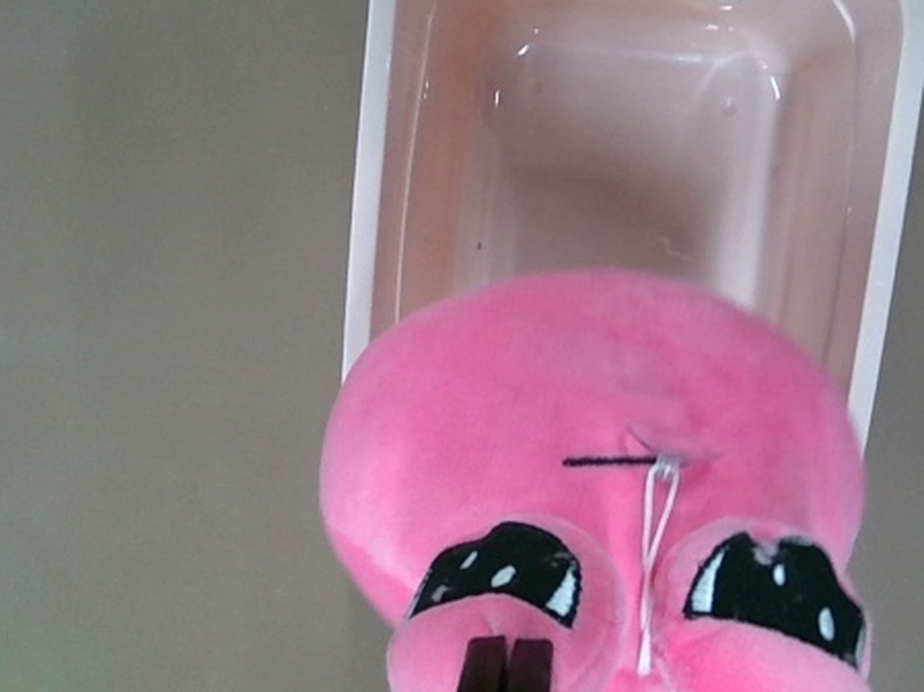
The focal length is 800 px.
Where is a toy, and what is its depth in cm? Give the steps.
Location: (595, 462)
Edges: (324, 458), (851, 549)
Apparent size = sqrt((851 - 324)^2 + (549 - 458)^2) = 535 px
True size: about 14.6 cm
Distance from the camera = focal length * true size / apparent size = 800 * 14.6 / 535 = 21.8 cm
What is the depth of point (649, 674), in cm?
17.9
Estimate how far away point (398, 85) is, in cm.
35.0
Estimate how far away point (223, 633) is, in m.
0.535
